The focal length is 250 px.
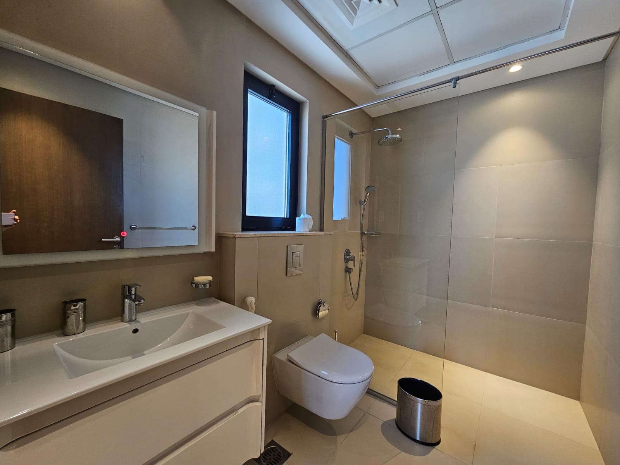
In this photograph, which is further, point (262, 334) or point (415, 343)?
point (415, 343)

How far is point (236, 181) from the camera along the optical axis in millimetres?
1429

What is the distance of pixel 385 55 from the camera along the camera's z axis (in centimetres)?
180

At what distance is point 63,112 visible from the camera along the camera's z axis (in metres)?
0.86

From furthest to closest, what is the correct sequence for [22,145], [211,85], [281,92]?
[281,92]
[211,85]
[22,145]

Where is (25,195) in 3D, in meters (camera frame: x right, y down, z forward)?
(-0.93, -0.12, 0.80)

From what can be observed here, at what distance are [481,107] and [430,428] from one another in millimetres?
2447

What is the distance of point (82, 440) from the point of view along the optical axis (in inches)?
23.7

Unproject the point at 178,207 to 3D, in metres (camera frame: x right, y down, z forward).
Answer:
(-0.64, -0.12, 1.19)

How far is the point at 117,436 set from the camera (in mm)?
661

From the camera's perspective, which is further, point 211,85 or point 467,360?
point 467,360

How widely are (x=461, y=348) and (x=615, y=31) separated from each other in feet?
7.79

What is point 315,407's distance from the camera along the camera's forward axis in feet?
4.35

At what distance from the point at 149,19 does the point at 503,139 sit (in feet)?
8.18

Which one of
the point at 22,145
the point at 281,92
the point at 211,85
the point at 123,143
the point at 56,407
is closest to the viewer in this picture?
the point at 56,407

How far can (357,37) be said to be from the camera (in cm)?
163

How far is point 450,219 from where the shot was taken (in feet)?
6.79

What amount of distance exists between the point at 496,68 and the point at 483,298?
1738 mm

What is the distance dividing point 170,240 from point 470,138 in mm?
2463

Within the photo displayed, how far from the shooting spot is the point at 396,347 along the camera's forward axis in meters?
2.22

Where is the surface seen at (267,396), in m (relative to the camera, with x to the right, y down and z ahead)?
(-0.26, 1.00, 1.50)

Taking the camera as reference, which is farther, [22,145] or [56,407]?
[22,145]

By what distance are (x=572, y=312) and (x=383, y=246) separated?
1.39 meters
